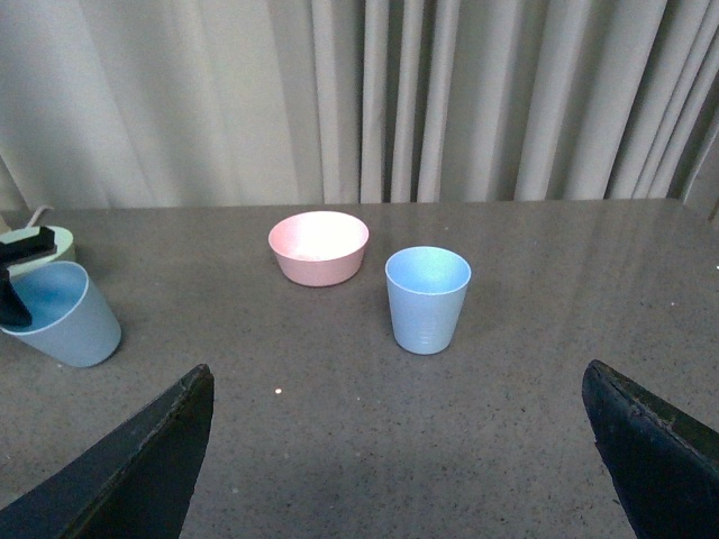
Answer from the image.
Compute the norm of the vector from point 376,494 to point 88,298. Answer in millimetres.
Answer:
305 millimetres
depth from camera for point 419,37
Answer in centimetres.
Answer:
Roughly 56.4 centimetres.
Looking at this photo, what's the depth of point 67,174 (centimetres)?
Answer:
70.1 centimetres from the camera.
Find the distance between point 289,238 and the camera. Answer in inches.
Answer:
Roughly 22.6 inches.
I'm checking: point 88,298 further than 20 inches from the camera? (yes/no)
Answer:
No.
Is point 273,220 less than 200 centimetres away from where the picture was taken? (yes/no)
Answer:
Yes.
